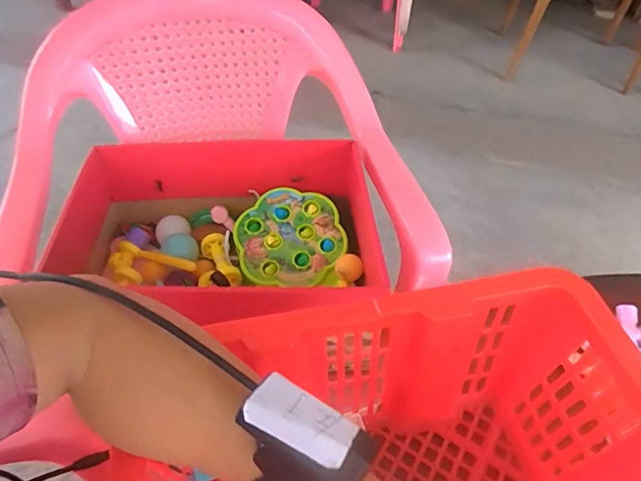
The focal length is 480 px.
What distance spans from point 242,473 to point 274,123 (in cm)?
60.8

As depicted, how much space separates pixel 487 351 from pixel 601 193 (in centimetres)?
129.0

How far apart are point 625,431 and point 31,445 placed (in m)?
0.46

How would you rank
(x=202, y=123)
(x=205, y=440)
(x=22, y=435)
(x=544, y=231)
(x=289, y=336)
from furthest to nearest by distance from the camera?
(x=544, y=231)
(x=202, y=123)
(x=22, y=435)
(x=289, y=336)
(x=205, y=440)

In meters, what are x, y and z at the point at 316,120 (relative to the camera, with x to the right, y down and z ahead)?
(-0.018, -0.421, 1.666)

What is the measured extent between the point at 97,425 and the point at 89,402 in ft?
0.05

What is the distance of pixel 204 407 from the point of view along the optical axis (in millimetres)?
276

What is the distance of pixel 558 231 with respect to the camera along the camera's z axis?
1.54 m

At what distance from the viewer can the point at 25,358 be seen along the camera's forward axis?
0.23 metres

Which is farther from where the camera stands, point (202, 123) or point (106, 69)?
point (202, 123)

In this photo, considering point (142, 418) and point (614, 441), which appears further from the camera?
point (614, 441)

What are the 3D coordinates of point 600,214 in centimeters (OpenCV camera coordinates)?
(84.4, -8.0, 150.3)

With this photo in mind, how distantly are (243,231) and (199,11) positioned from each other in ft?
1.06

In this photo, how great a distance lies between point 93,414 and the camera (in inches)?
10.66

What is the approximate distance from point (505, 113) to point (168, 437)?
177.7 cm

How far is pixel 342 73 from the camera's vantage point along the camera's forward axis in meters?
0.72

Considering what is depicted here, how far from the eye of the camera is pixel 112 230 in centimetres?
75.8

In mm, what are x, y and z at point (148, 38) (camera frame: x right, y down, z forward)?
(-246, -289, 663)

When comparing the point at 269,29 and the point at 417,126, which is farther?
the point at 417,126

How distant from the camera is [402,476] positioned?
42.9 centimetres

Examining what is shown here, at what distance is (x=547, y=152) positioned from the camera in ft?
5.52

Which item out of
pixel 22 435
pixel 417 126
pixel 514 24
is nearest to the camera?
pixel 22 435

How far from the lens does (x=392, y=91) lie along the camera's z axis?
1.75m
